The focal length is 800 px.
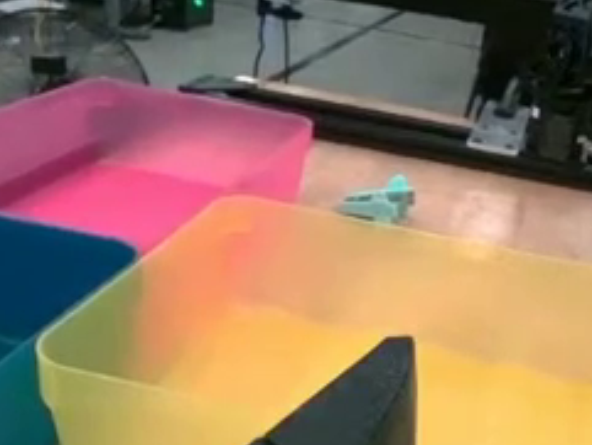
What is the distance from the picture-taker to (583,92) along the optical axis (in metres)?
0.72

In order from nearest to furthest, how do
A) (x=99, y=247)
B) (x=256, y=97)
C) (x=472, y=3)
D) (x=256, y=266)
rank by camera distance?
(x=99, y=247)
(x=256, y=266)
(x=256, y=97)
(x=472, y=3)

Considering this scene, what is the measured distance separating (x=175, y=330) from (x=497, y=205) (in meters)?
0.34

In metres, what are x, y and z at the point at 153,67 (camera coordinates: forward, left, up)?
(4.143, 0.677, 0.764)

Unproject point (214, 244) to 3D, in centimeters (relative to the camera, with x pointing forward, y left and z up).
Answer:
(44.6, 4.1, -1.2)

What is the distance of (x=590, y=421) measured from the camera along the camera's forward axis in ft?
1.28

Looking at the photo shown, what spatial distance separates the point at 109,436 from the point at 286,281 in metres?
0.17

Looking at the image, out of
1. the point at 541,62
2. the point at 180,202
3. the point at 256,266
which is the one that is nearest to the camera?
the point at 256,266

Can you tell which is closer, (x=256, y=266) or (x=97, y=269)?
(x=97, y=269)

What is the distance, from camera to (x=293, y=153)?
22.62 inches

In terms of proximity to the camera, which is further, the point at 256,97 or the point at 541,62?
the point at 256,97

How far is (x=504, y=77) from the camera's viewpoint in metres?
1.02

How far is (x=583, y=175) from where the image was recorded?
27.90 inches

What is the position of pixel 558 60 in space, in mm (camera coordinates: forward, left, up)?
(695, -238, 148)

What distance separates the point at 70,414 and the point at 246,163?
13.79 inches

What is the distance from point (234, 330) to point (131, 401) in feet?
0.54

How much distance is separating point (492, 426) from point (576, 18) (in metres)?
0.43

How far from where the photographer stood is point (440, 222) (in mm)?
621

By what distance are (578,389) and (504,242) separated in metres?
0.20

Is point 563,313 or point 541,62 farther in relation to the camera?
point 541,62

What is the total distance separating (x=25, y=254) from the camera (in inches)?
16.48

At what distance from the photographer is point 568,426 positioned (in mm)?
386

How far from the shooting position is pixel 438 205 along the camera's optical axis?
0.65 m
